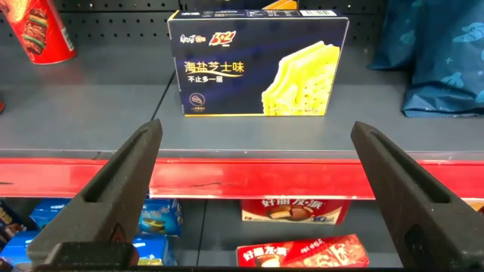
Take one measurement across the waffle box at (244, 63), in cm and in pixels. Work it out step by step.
True span ≈ 20.4 cm
Edge pixels: (175, 63), (337, 63)
Span in the image = 337 - 175 = 162 px
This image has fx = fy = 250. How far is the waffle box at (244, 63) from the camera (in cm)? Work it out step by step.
Distance = focal length · true span / span in the image = 250 · 20.4 / 162 = 31.5 cm
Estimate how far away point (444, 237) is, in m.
0.067
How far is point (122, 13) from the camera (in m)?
0.539
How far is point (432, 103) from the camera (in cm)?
34.2
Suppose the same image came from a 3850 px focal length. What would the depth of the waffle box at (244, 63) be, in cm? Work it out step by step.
Distance = focal length · true span / span in the image = 3850 · 20.4 / 162 = 484.8 cm
